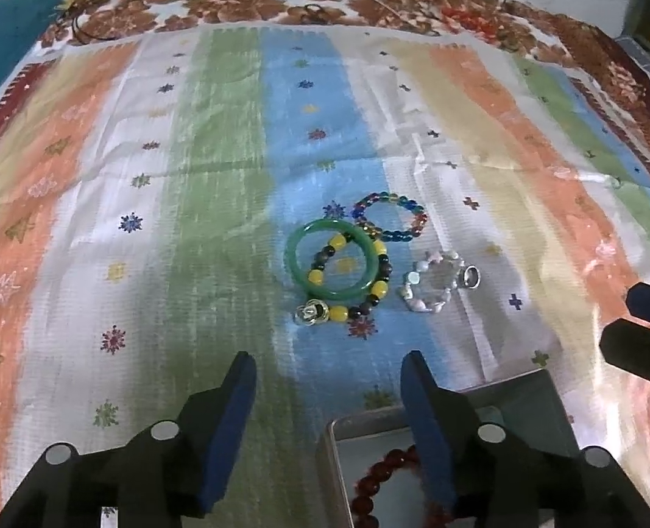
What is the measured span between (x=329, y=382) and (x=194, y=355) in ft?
0.314

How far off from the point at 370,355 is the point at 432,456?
184 mm

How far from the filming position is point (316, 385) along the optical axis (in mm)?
246

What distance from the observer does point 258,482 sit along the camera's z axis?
19.8 centimetres

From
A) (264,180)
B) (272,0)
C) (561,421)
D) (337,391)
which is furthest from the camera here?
(272,0)

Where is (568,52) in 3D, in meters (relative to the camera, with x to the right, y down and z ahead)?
(0.658, -0.579, 0.736)

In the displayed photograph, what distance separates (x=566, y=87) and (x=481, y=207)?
582mm

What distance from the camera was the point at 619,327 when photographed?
0.106 m

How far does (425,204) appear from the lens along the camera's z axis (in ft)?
1.170

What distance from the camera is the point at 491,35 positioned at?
694mm

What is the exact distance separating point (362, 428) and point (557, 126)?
60.2 centimetres

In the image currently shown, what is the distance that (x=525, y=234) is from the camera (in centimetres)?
34.8

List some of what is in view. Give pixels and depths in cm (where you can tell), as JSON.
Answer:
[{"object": "red bracelet", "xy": [396, 507]}, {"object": "tray", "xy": [339, 477], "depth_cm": 15.3}, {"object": "multicoloured bead bracelet", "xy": [392, 215]}, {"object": "green bangle", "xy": [334, 258]}, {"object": "clear-and-white bracelet", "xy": [434, 283]}, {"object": "yellow-and-dark bead bracelet", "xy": [352, 309]}]

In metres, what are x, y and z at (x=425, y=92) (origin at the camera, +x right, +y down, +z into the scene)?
(0.145, -0.249, 0.491)

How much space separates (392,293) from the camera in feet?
0.972

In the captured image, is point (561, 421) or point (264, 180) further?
point (264, 180)

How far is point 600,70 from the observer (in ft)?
2.415
